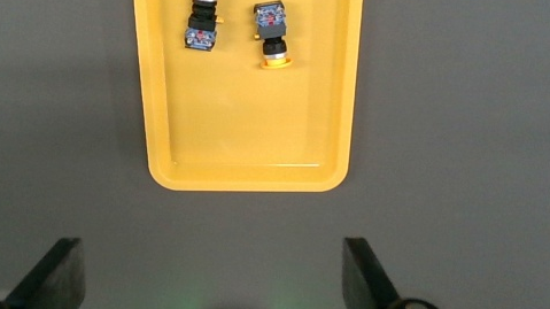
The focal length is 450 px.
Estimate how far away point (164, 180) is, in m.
0.610
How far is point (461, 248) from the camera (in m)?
0.660
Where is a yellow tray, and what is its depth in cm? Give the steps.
Position in the image: (232, 124)
Endpoints: (139, 60), (356, 60)
Size in pixels = 356 − 139 = 217 px
Actual size ≈ 26.6 cm
Distance = focal length × actual size ÷ size in pixels = 450 × 26.6 ÷ 217 = 55.2 cm
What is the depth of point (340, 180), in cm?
59.7
